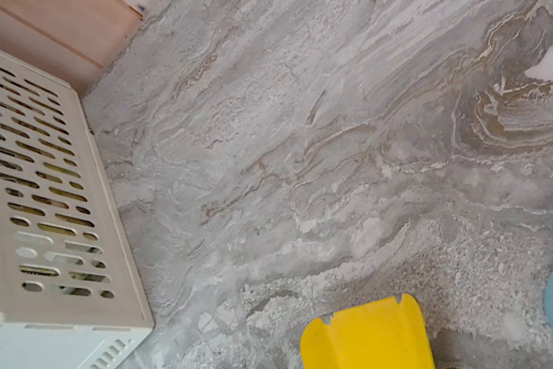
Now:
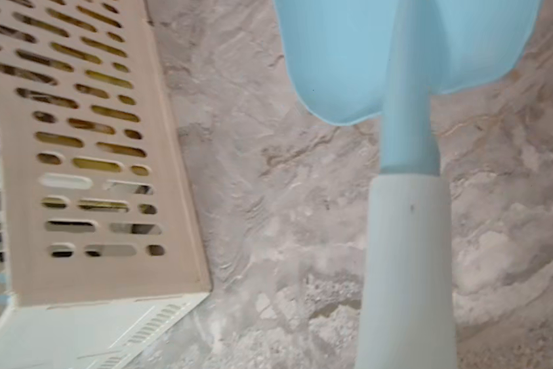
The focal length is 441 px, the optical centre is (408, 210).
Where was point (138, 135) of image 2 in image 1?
[87, 211]
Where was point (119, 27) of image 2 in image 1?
[66, 134]
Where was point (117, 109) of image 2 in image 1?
[69, 192]
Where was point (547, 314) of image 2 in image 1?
[406, 256]
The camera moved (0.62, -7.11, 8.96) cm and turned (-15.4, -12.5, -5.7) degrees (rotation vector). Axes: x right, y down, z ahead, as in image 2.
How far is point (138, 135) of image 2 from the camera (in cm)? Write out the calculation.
Match in image 1: (87, 211)
Lens distortion: small
Without the rotation = (87, 211) rotated by (15.4, 12.5, 5.7) degrees = (213, 71)
Parallax in x = 213 - 138 = 75 px
Pixels from centre = 213 - 408 = -195 px
Depth = (focal length * move right - pixels from centre * move ahead) / parallax = (441 * 0.62 - (-195) * 8.96) / 75 = (273.42 - (-1747.2)) / 75 = 2020.62 / 75 = 26.9 cm
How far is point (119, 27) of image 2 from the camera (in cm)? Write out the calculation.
Match in image 1: (66, 134)
Lens distortion: small, but non-square pixels can throw off triangulation
Estimated depth ≈ 30.5 cm
